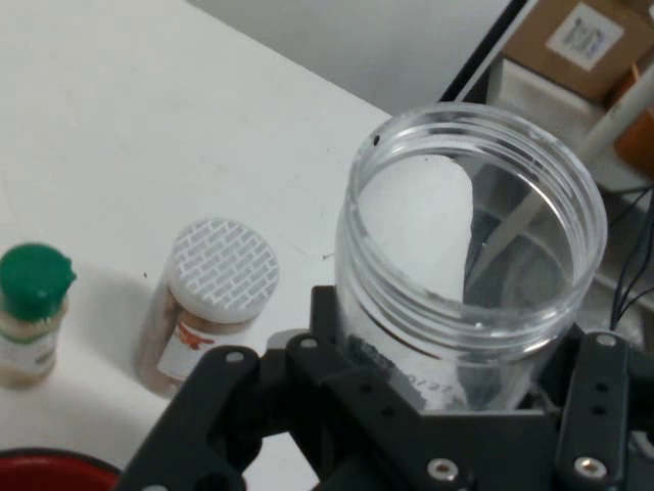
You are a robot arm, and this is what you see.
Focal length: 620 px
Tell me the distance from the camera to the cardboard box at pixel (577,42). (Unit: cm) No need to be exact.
113 cm.

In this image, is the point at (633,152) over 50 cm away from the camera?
Yes.

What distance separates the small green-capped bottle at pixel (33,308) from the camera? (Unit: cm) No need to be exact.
32 cm.

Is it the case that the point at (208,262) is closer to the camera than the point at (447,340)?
No.

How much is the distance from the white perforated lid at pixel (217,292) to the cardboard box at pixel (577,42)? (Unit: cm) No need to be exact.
102 cm.

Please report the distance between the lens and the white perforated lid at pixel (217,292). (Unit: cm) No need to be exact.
34 cm.

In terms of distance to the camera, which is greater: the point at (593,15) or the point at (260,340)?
The point at (593,15).

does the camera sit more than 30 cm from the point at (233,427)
No.

